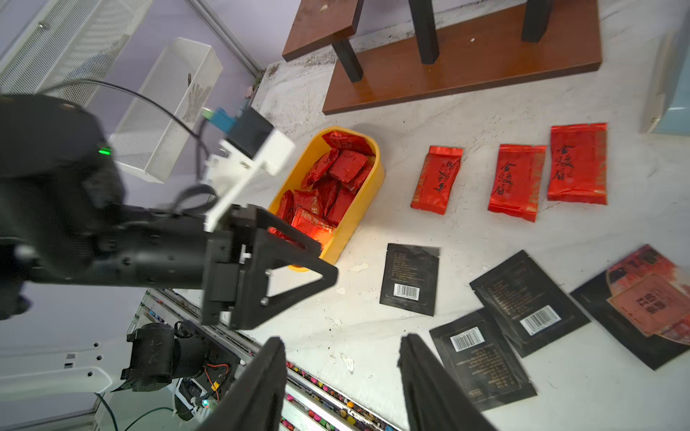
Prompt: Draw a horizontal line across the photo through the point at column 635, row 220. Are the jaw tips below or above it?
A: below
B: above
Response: A

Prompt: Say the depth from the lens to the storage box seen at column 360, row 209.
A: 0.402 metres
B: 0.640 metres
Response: A

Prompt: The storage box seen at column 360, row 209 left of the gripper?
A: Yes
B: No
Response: B

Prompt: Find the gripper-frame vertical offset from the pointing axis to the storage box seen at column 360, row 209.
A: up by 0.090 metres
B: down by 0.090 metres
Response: B

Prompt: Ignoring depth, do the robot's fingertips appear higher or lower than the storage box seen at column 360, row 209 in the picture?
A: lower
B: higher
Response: A

